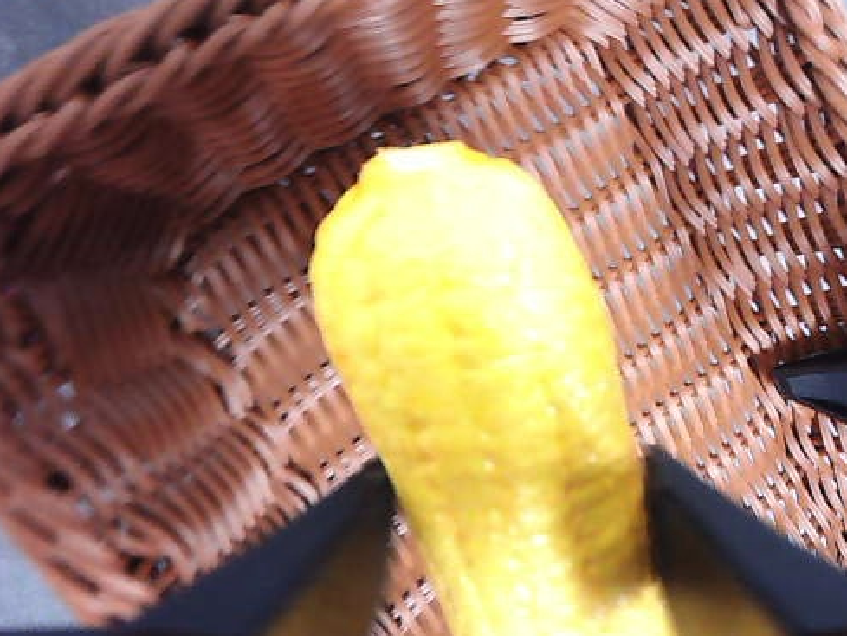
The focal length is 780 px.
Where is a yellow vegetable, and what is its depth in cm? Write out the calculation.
Location: (465, 321)
Endpoints: (400, 497), (622, 403)
Apparent size = √((622 - 400)² + (497 - 403)²) = 241 px
Physical size ≈ 4.1 cm
Depth = focal length · physical size / apparent size = 780 · 4.1 / 241 = 13.3 cm
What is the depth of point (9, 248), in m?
0.191
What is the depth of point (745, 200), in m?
0.249
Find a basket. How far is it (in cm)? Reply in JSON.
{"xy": [657, 52], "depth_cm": 24.4}
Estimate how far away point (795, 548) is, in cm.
11.5
